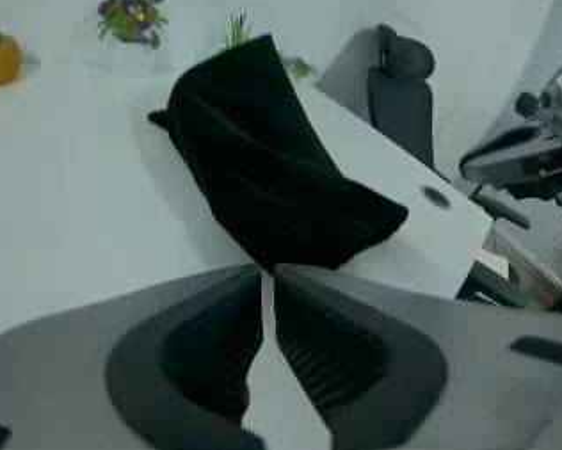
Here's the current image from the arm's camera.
<question>Kindly provide the distance between the point at 420,16 and the point at 230,2. Answer in mm.</question>
<answer>840 mm.</answer>
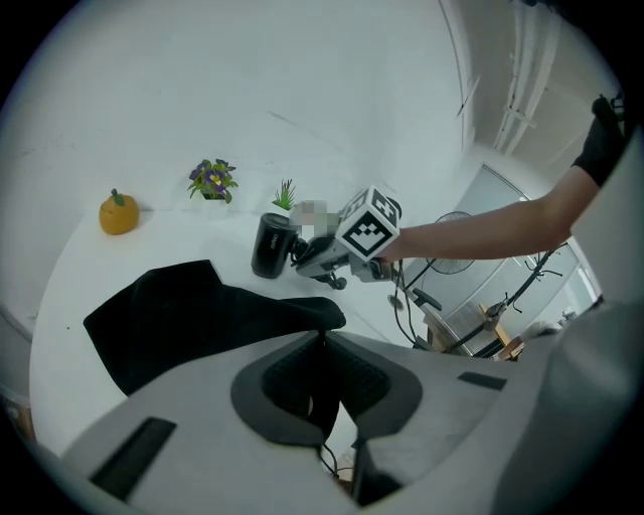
<question>Kindly provide the distance between the point at 307,191 and the point at 437,330. Answer in mm.</question>
<answer>3133 mm.</answer>
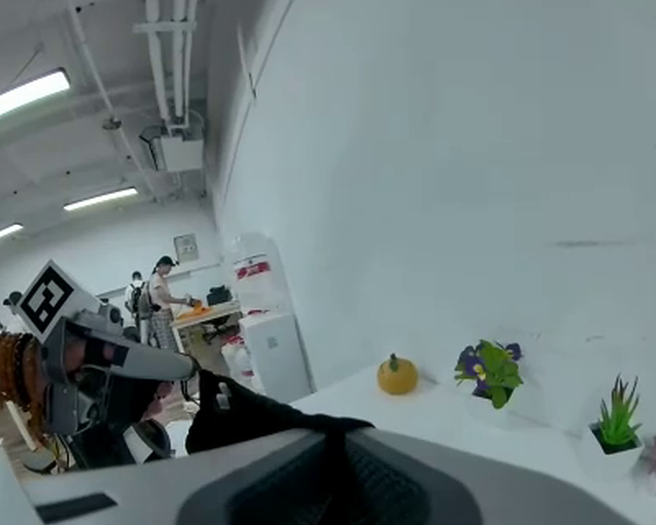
<question>Kindly provide the distance between the point at 353,99 and the point at 181,168. Answer in mm.</question>
<answer>3720 mm.</answer>
